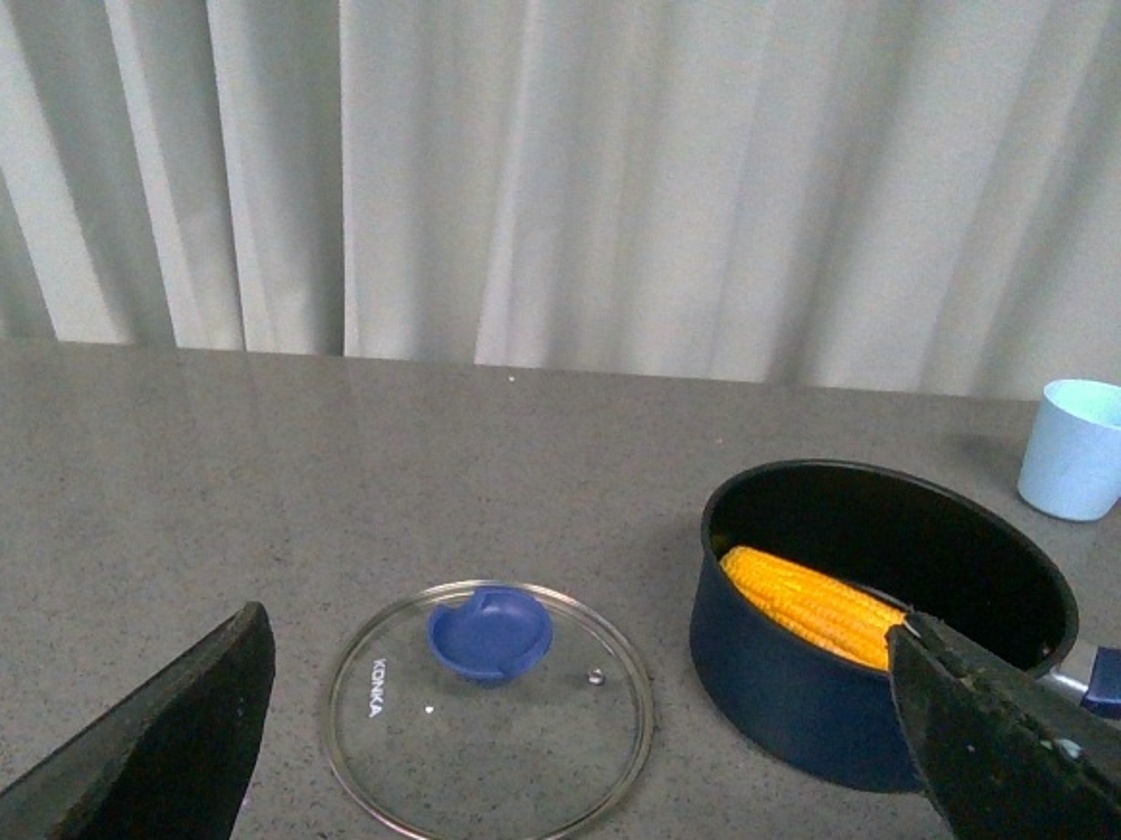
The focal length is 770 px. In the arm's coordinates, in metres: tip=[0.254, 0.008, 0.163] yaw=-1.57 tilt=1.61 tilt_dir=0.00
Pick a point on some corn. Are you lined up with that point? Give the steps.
Corn: pixel (833, 615)
Going straight down, the gripper lands: below the picture
Offset right in the picture ≈ 0.156 m
Offset up in the picture ≈ 0.215 m
Picture right, in the arm's axes = (cos(yaw), sin(yaw)) = (cos(-1.57), sin(-1.57)) = (0.001, -1.000)
Picture up, in the arm's axes = (-sin(yaw), cos(yaw)) = (1.000, 0.001)
Move = offset right · picture right + offset up · picture up = 0.156 · (0.001, -1.000) + 0.215 · (1.000, 0.001) = (0.215, -0.156) m
New position = tip + move = (0.254, 0.008) + (0.215, -0.156) = (0.469, -0.148) m
Length of the move = √(0.215² + (-0.156)²) = 0.266 m
Lined up (within 0.02 m)? 0.266 ≥ 0.02, so no
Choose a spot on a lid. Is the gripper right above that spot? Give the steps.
Lid: pixel (490, 717)
Going straight down, the gripper lands: below the picture
Offset right in the picture ≈ -0.008 m
Offset up in the picture ≈ 0.204 m
Picture right, in the arm's axes = (cos(yaw), sin(yaw)) = (cos(-1.57), sin(-1.57)) = (0.001, -1.000)
Picture up, in the arm's axes = (-sin(yaw), cos(yaw)) = (1.000, 0.001)
Move = offset right · picture right + offset up · picture up = -0.008 · (0.001, -1.000) + 0.204 · (1.000, 0.001) = (0.204, 0.008) m
New position = tip + move = (0.254, 0.008) + (0.204, 0.008) = (0.458, 0.016) m
Length of the move = √(0.204² + 0.008²) = 0.204 m
Lined up (within 0.02 m)? 0.204 ≥ 0.02, so no
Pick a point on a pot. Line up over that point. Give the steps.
Pot: pixel (910, 540)
Going straight down, the gripper lands: below the picture
Offset right in the picture ≈ 0.231 m
Offset up in the picture ≈ 0.290 m
Picture right, in the arm's axes = (cos(yaw), sin(yaw)) = (cos(-1.57), sin(-1.57)) = (0.001, -1.000)
Picture up, in the arm's axes = (-sin(yaw), cos(yaw)) = (1.000, 0.001)
Move = offset right · picture right + offset up · picture up = 0.231 · (0.001, -1.000) + 0.290 · (1.000, 0.001) = (0.290, -0.231) m
New position = tip + move = (0.254, 0.008) + (0.290, -0.231) = (0.544, -0.223) m
Length of the move = √(0.290² + (-0.231)²) = 0.371 m
Lined up to begin with (within 0.02 m)? 0.371 ≥ 0.02, so no
